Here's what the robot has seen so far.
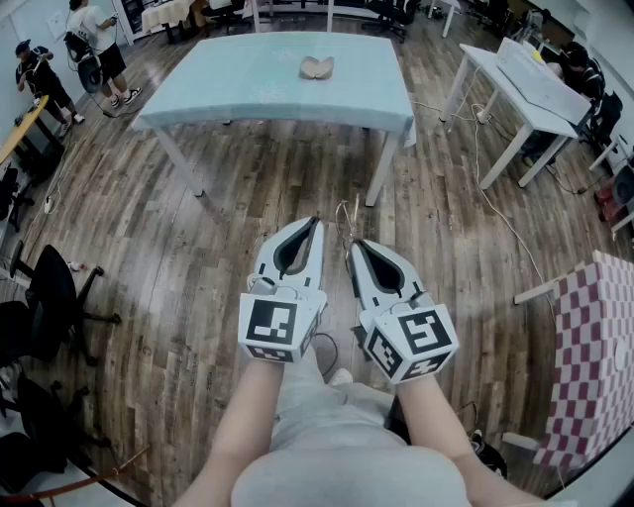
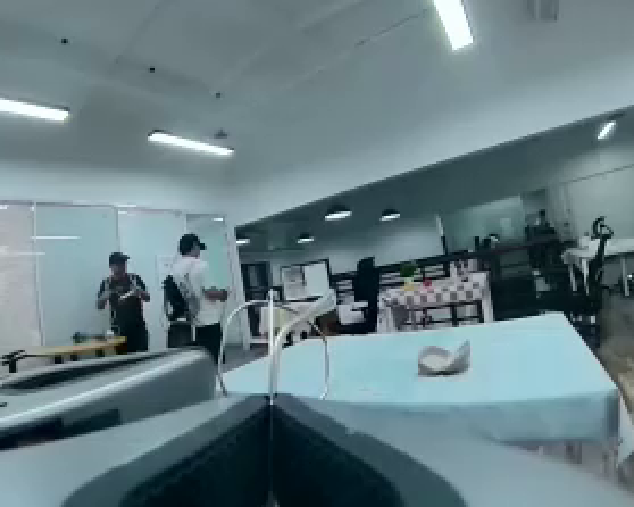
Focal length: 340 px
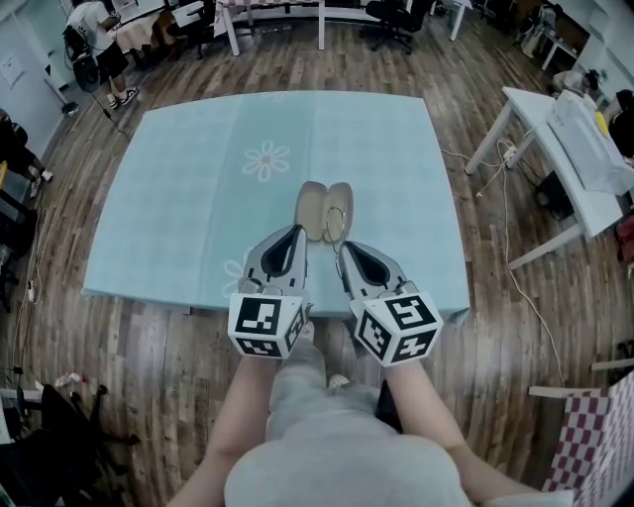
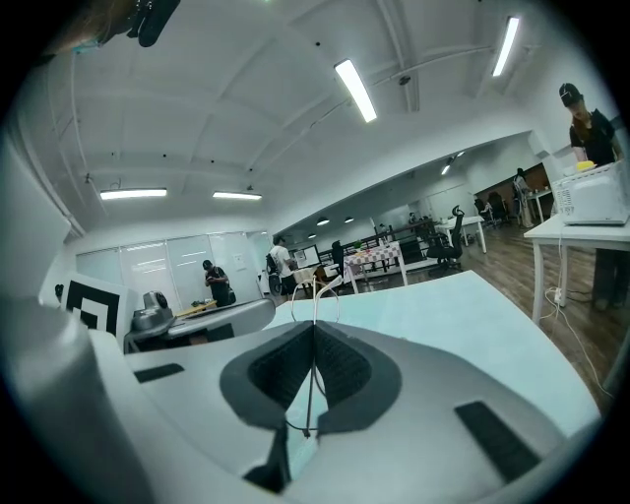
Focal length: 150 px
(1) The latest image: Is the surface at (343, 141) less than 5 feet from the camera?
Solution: no
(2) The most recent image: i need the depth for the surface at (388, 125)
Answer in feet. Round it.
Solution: It's 8 feet away.
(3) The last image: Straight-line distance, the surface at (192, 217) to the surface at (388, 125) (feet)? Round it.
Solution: Roughly 17 feet in a straight line.
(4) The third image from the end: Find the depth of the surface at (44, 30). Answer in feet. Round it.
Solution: I'd say 7 feet.
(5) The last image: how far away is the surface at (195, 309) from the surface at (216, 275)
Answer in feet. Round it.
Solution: About 3 feet apart.
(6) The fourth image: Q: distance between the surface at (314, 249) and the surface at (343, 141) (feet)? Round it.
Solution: I get 9 feet.
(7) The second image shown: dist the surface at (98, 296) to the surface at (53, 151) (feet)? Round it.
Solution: The distance is about 6 feet.
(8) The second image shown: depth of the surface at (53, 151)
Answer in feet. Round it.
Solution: Depth: 11 feet.
